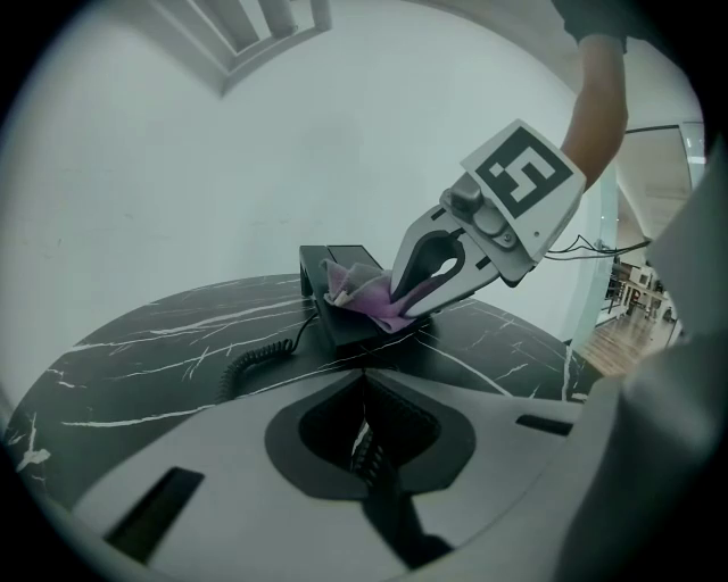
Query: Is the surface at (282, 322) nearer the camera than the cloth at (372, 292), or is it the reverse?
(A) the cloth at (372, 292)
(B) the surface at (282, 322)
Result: A
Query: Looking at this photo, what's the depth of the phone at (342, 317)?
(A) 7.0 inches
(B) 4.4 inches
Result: A
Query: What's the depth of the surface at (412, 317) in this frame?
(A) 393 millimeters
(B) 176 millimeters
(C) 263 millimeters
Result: B
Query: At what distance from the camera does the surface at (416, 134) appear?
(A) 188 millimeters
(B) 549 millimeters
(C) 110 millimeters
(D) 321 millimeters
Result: B
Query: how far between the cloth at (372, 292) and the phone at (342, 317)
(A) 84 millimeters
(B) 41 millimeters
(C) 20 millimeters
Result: B
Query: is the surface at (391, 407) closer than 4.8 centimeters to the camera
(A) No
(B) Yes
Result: A
